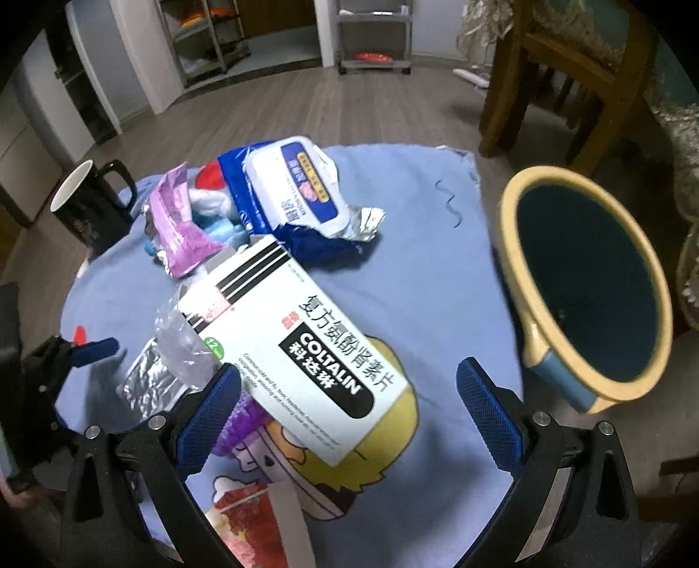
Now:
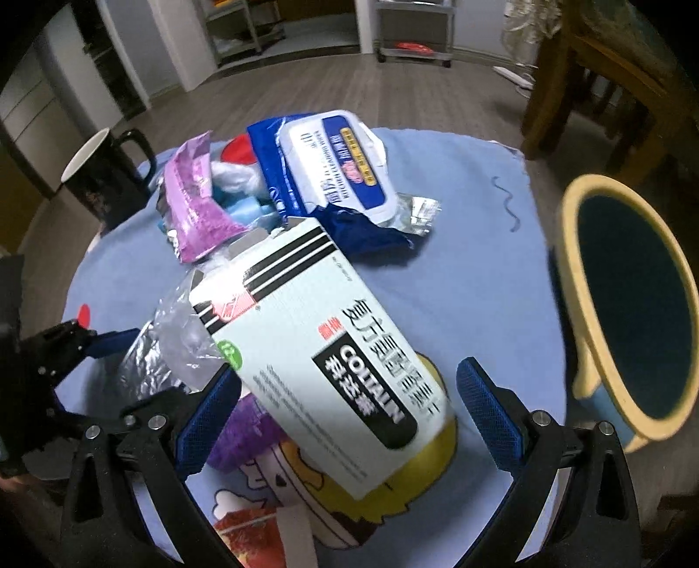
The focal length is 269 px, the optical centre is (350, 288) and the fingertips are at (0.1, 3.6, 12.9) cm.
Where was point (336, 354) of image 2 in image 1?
[298, 340]
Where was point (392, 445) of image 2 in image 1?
[355, 415]
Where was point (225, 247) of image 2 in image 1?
[206, 262]
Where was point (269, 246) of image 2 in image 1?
[237, 260]
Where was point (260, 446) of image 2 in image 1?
[248, 430]
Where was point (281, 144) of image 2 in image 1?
[247, 171]
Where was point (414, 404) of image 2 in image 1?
[368, 378]
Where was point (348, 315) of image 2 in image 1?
[304, 309]
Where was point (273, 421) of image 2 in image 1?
[256, 403]
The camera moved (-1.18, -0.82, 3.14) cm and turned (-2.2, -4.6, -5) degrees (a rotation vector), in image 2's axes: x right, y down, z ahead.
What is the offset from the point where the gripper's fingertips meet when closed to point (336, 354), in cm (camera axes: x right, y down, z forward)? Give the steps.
Match in image 1: (298, 340)
Lens distortion: small
Corrected for the turn = (298, 340) rotated by (2.2, 4.6, 5) degrees = (317, 325)
Parallax in y = 325 − 354 = -29 px
Pixels from centre = 325 − 288 = 37 px
Depth = (focal length × move down − pixels from centre × move ahead) / parallax = (269 × (-0.82) − 37 × 3.14) / (-29) = (-220.58 − 116.18) / (-29) = -336.76 / (-29) = 11.6 cm
Right of the camera = (x − centre x) × depth / focal length = (336 − 350) × 11.6 / 269 = -0.6 cm
Down from the camera = (y − centre y) × depth / focal length = (354 − 288) × 11.6 / 269 = 2.8 cm
Offset = (right, down, depth) − fingertips = (-0.6, 2.8, 11.6) − (0.1, 3.6, 12.9) = (-0.7, -0.8, -1.3) cm
Between the fingers? maybe
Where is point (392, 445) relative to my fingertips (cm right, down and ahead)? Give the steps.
Match in image 1: (355, 415)
Lens distortion: too large to triangulate
Depth ≈ 11.1 cm
Right of the camera ≈ 2.0 cm
Down from the camera ≈ 7.5 cm
Offset = (right, down, depth) − fingertips = (2.0, 7.5, 11.1) − (0.1, 3.6, 12.9) = (1.9, 3.9, -1.8) cm
Between the fingers? no
